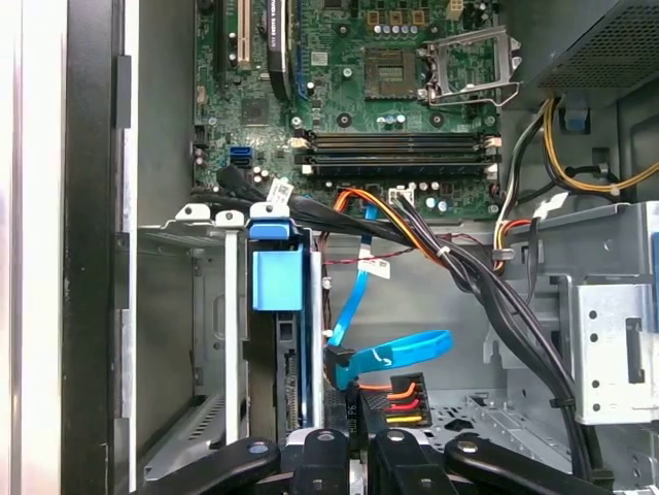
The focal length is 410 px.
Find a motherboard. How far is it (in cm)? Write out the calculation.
Location: (312, 95)
Edge pixels: (196, 111), (496, 111)
Apparent size = 496 - 196 = 300 px
Real size ≈ 24.2 cm
Distance = focal length * real size / apparent size = 410 * 24.2 / 300 = 33.1 cm
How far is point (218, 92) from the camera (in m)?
0.326
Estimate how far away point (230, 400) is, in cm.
18.2
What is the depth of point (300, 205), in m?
0.255
